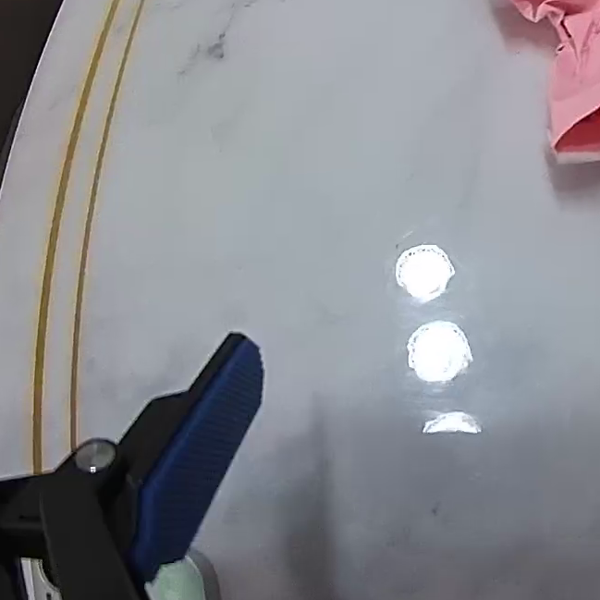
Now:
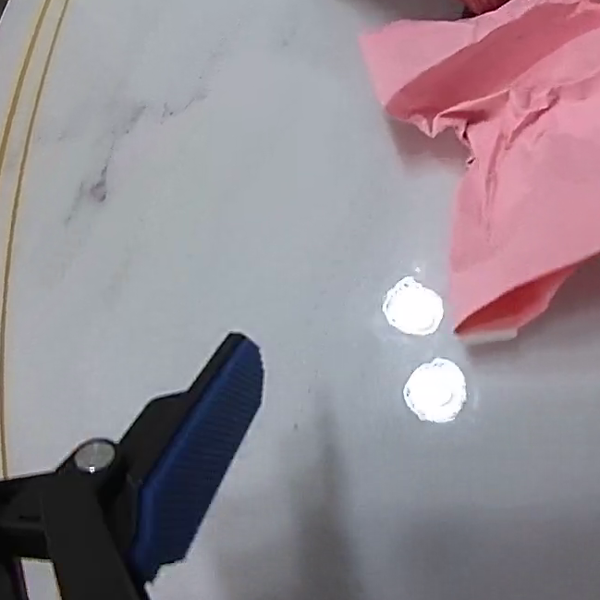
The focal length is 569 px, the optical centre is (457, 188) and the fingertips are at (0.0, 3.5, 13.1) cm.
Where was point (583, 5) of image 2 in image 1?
out of view
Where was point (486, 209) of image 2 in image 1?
[580, 69]
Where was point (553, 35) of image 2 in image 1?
out of view
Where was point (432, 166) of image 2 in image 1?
[529, 48]
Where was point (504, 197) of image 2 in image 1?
[595, 59]
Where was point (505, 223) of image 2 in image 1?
[596, 74]
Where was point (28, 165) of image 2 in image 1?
[140, 26]
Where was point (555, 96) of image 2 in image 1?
out of view
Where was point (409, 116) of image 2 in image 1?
[519, 0]
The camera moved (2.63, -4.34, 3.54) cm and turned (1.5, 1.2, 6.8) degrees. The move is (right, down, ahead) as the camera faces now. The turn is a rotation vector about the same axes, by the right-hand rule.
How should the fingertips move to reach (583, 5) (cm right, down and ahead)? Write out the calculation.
Match in image 1: out of view, so can't triangulate
Estimated depth ≈ 16.7 cm
Right of the camera ≈ 3.9 cm
Down from the camera ≈ -5.7 cm
From the fingertips = (right, down, depth) - fingertips = (3.9, -5.7, 16.7) - (0.0, 3.5, 13.1) = (3.9, -9.2, 3.6) cm
Between the fingers? no
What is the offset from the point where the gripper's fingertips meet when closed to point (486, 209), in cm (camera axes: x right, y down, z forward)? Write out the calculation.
Match in image 1: (580, 69)
Lens distortion: small
Without the rotation = (580, 69) rotated by (-1.5, -1.2, -6.8) degrees = (553, 72)
Parallax in y = 72 - 209 = -137 px
Pixels from centre = 72 - 188 = -116 px
Depth = (focal length × move down - pixels from centre × move ahead) / parallax = (569 × (-4.34) - (-116) × 3.54) / (-137) = (-2469.46 - (-410.64)) / (-137) = -2058.82 / (-137) = 15.0 cm
Right of the camera = (x - centre x) × depth / focal length = (486 - 457) × 15.0 / 569 = 0.8 cm
Down from the camera = (y - centre y) × depth / focal length = (209 - 188) × 15.0 / 569 = 0.6 cm
From the fingertips = (right, down, depth) - fingertips = (0.8, 0.6, 15.0) - (0.0, 3.5, 13.1) = (0.8, -2.9, 1.9) cm
Between the fingers? no
